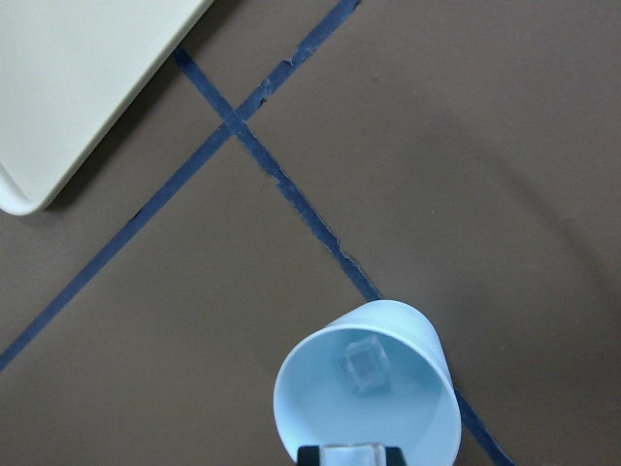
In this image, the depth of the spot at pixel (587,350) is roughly 22.8 cm.
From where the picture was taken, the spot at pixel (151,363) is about 31.0 cm away.
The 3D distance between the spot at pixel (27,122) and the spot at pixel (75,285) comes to 12.1 cm.
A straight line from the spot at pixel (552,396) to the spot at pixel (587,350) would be 3.0 cm long.
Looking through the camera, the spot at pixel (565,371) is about 23.2 cm away.
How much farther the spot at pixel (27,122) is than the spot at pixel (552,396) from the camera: 8.4 cm.
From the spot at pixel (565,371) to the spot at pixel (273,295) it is 16.5 cm.
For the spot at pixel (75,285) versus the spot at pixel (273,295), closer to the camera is the spot at pixel (273,295).
